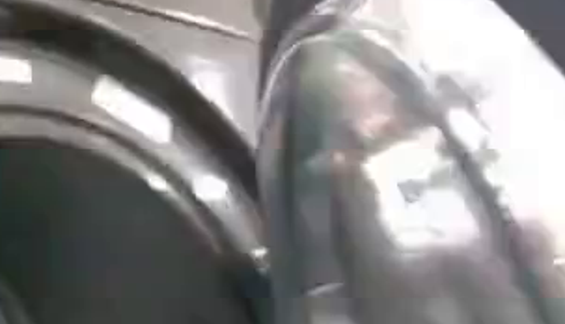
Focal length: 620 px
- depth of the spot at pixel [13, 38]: 18.3 in
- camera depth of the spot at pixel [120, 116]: 20.7 in
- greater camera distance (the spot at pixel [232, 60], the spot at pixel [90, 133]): The spot at pixel [232, 60]
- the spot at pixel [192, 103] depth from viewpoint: 22.2 in
